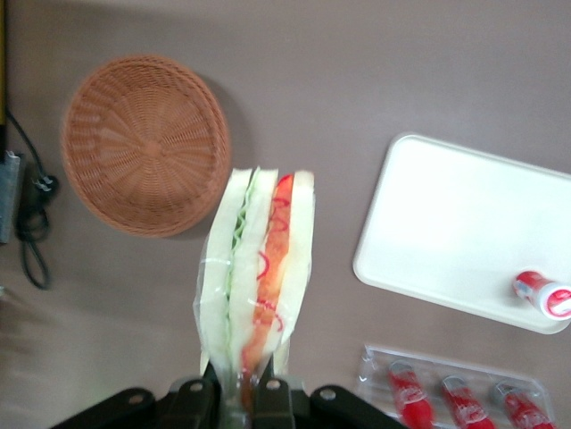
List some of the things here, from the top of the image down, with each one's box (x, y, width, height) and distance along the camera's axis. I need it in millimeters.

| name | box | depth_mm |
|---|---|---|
| brown wicker basket | [62, 55, 169, 182] | 597 |
| white tray | [353, 135, 218, 198] | 582 |
| white red bottle | [512, 271, 59, 49] | 508 |
| clear plastic tray | [355, 345, 200, 84] | 642 |
| red soda bottle | [388, 360, 46, 69] | 534 |
| red soda bottle | [443, 376, 52, 53] | 554 |
| white red bottle | [493, 382, 64, 47] | 560 |

